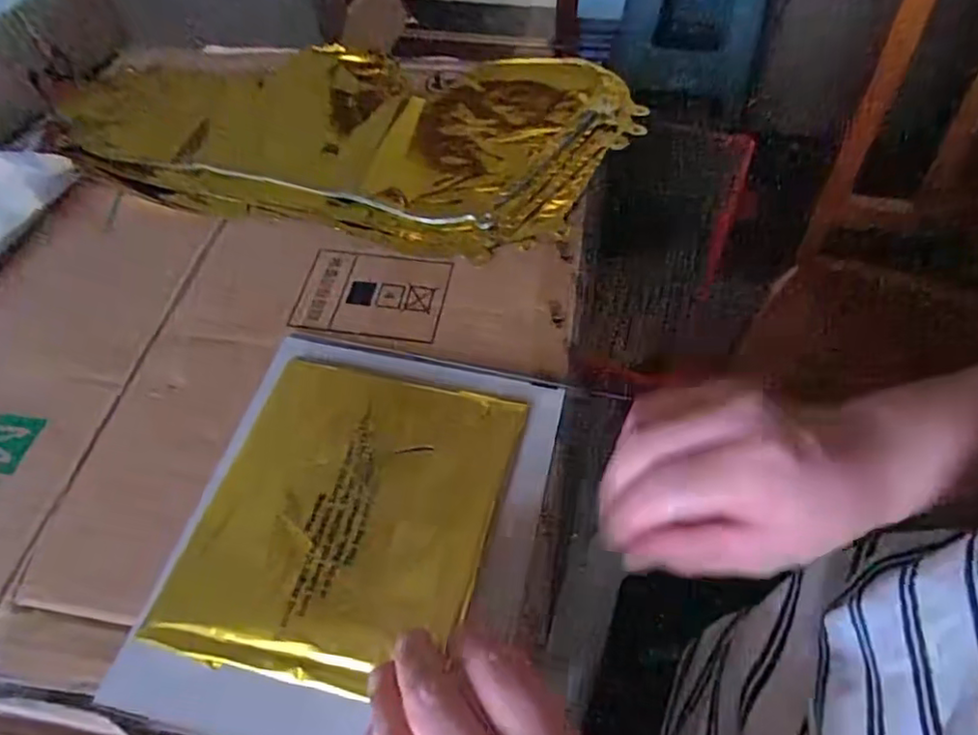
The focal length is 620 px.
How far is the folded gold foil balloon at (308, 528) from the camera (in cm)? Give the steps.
Opposite edges: (375, 372), (278, 677)
True span ≈ 15.5 cm
Span in pixels = √((375 − 278)² + (677 − 372)²) = 320 px
Depth = focal length × true span ÷ span in pixels = 620 × 15.5 ÷ 320 = 30.0 cm
